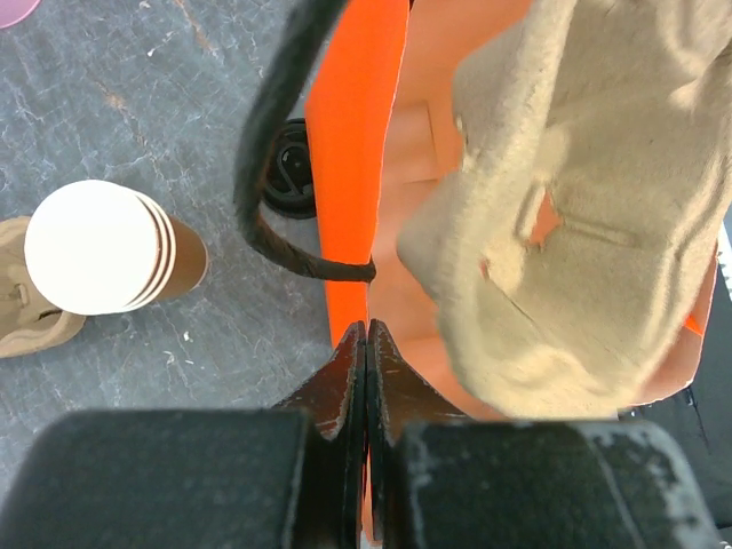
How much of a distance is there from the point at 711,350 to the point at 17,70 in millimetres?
679

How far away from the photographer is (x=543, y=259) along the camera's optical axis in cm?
14.9

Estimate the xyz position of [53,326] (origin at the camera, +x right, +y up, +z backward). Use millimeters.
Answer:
(-256, -40, -355)

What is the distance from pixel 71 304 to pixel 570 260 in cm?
29.7

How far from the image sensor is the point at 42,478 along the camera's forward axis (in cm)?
3.1

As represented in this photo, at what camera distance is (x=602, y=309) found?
14.1 cm

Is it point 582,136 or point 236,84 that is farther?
point 236,84

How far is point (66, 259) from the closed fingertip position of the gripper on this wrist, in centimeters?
24.3

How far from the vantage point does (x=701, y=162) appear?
128 millimetres

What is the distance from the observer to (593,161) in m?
0.14

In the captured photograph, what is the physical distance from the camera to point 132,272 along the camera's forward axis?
288 millimetres

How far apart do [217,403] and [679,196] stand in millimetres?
378

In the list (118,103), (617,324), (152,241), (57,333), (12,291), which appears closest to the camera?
(617,324)

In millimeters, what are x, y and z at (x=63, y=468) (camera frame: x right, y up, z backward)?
(-22, -14, -31)

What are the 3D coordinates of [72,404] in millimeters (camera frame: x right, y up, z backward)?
(-274, -117, -405)

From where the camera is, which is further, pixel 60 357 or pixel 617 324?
pixel 60 357

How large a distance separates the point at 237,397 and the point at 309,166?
8.39 inches

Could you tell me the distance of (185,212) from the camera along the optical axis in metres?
0.41

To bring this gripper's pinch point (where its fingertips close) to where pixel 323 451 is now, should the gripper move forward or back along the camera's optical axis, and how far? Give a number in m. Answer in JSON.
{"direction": "back", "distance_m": 0.106}

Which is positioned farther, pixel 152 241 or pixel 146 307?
pixel 146 307

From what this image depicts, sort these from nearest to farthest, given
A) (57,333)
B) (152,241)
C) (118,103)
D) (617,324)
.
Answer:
(617,324), (152,241), (57,333), (118,103)

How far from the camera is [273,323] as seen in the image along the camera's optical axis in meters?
0.40

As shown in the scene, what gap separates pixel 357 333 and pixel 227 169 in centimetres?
32.3

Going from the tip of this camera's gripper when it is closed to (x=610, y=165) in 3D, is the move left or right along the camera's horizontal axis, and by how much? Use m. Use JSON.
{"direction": "right", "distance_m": 0.076}

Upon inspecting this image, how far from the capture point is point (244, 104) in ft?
1.34

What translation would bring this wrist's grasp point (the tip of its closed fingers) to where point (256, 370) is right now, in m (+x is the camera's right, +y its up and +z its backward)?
(-0.101, -0.065, -0.249)

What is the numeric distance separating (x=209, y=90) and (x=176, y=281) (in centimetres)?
19.1
